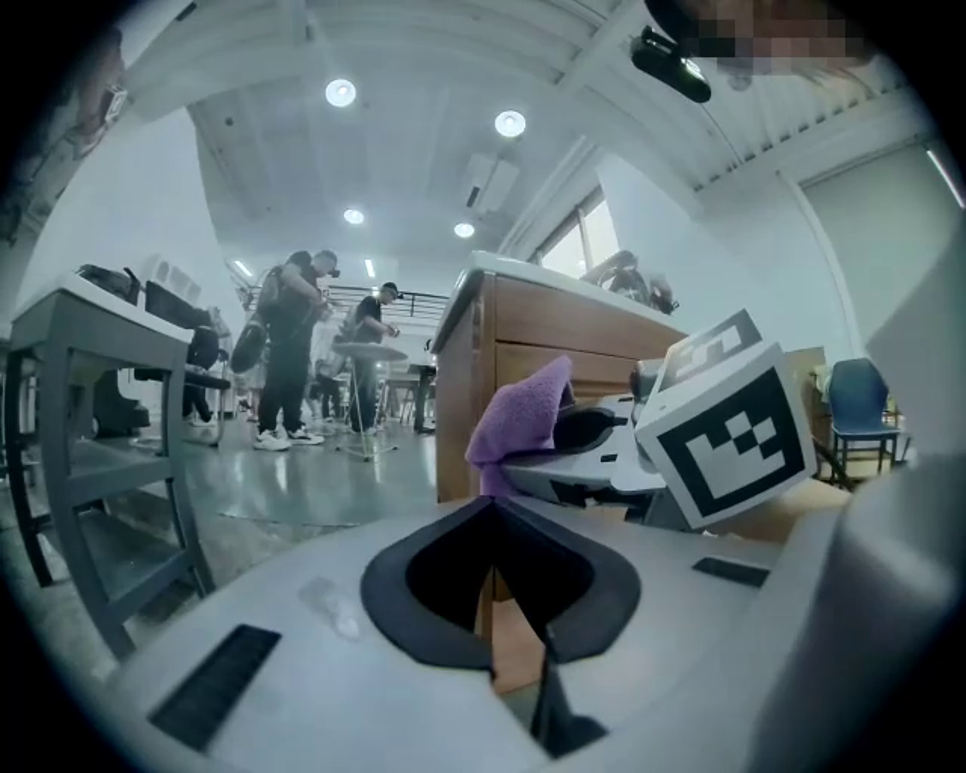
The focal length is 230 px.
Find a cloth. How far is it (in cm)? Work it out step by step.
Pixel: (518, 420)
Edge pixels: (487, 405), (551, 440)
Size in pixels = sqrt((551 - 487)**2 + (440 - 405)**2) = 73 px
Real size ~ 5.4 cm
Depth = focal length * real size / size in pixels = 230 * 5.4 / 73 = 17.0 cm
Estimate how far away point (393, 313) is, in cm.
538.9
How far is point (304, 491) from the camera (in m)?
0.62
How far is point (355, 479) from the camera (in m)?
0.83
